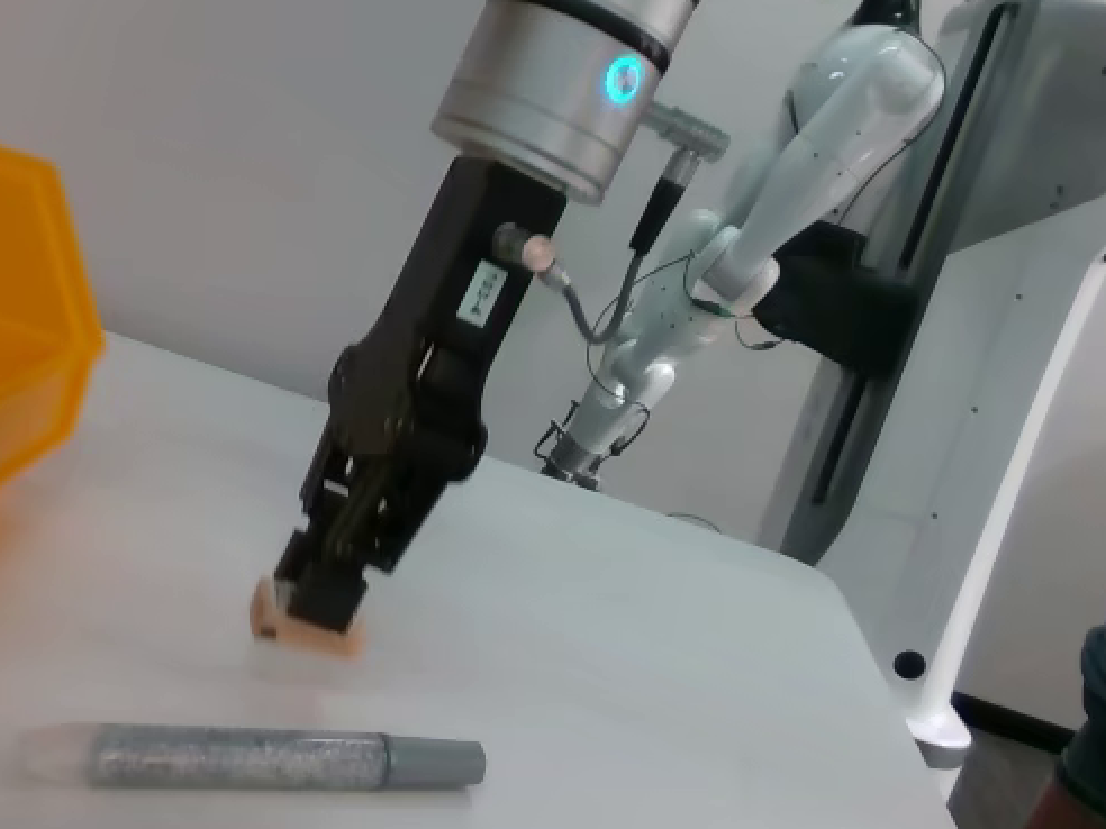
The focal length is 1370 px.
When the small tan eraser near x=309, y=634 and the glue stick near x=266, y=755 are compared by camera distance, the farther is the small tan eraser.
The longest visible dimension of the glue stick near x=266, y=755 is 12.8 centimeters.
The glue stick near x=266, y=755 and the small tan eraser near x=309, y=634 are 7.5 centimeters apart.
